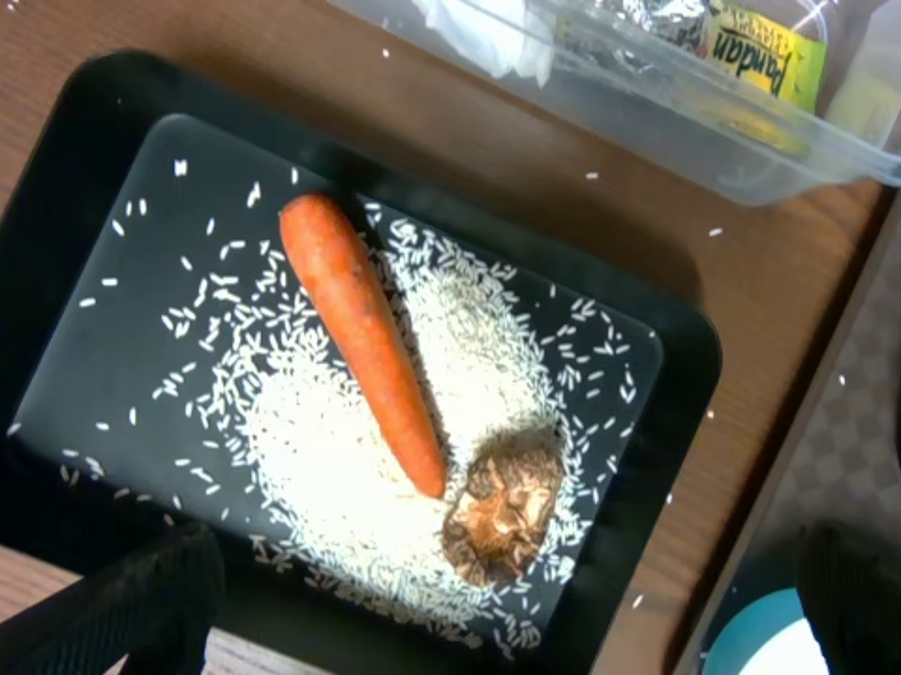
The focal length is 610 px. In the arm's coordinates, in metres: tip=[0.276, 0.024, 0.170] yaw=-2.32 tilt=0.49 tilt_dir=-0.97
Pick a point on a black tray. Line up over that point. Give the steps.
Black tray: pixel (53, 349)
Going straight down, the gripper lands at: (463, 421)
Gap right in the picture: about -0.174 m
Gap up in the picture: about 0.030 m
Picture right, in the arm's axes = (cos(yaw), sin(yaw)) = (cos(-2.32), sin(-2.32)) = (-0.681, -0.732)
Picture up, in the arm's axes = (-sin(yaw), cos(yaw)) = (0.732, -0.681)
Move = gap right * picture right + gap up * picture up = -0.174 * (-0.681, -0.732) + 0.030 * (0.732, -0.681) = (0.140, 0.107) m
Target = tip + move = (0.276, 0.024) + (0.140, 0.107) = (0.416, 0.131) m
Distance to move = sqrt(0.140^2 + 0.107^2) = 0.176 m
Already lined up (within 0.02 m)? 0.176 >= 0.02, so no
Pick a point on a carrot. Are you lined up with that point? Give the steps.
Carrot: pixel (321, 242)
Going straight down, the gripper lands at: (463, 421)
Gap right in the picture: about -0.057 m
Gap up in the picture: about 0.074 m
Picture right, in the arm's axes = (cos(yaw), sin(yaw)) = (cos(-2.32), sin(-2.32)) = (-0.681, -0.732)
Picture up, in the arm's axes = (-sin(yaw), cos(yaw)) = (0.732, -0.681)
Move = gap right * picture right + gap up * picture up = -0.057 * (-0.681, -0.732) + 0.074 * (0.732, -0.681) = (0.093, -0.009) m
Target = tip + move = (0.276, 0.024) + (0.093, -0.009) = (0.369, 0.015) m
Distance to move = sqrt(0.093^2 + (-0.009)^2) = 0.093 m
Lined up (within 0.02 m)? 0.093 >= 0.02, so no
